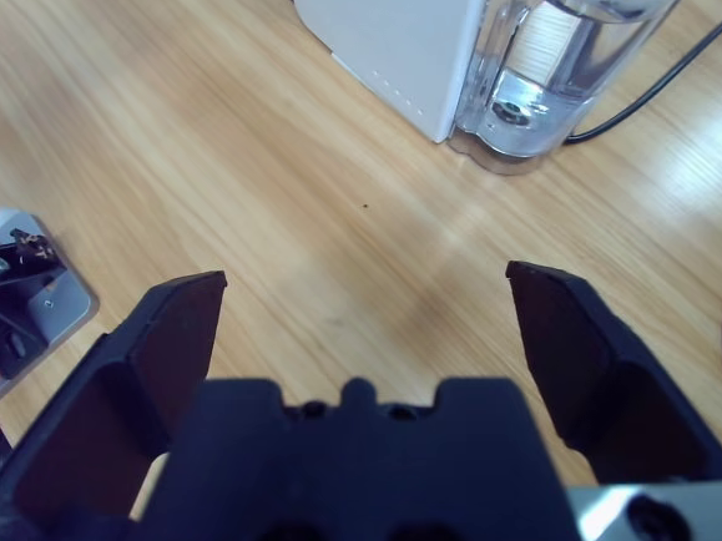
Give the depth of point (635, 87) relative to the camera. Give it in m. The camera is 0.302 m from point (635, 87).
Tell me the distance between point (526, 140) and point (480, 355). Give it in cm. The distance is about 14.6 cm.
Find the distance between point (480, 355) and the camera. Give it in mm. 249 mm, roughly.
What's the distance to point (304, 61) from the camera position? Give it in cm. 32.5 cm or so.
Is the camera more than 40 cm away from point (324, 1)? No
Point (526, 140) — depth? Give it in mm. About 250 mm.
